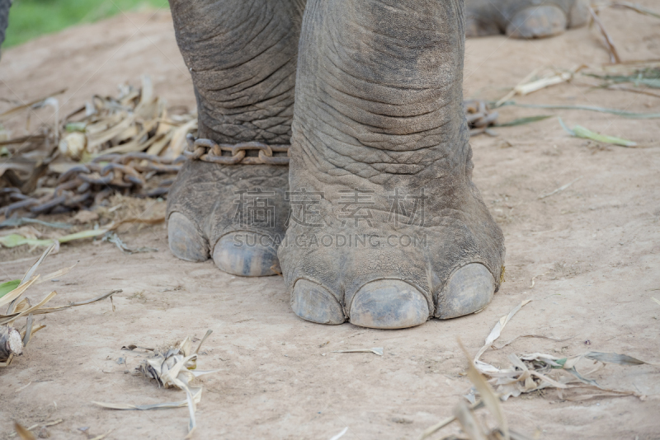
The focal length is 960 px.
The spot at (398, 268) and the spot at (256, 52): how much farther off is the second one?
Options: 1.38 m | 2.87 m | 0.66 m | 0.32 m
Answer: 0.32 m
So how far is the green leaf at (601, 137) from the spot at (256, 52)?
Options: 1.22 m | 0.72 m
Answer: 0.72 m
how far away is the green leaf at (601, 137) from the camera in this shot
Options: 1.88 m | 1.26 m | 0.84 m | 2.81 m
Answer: 1.88 m
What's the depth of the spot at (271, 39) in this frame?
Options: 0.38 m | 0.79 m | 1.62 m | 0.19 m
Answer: 1.62 m
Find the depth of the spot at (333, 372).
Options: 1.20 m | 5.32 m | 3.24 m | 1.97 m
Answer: 1.20 m
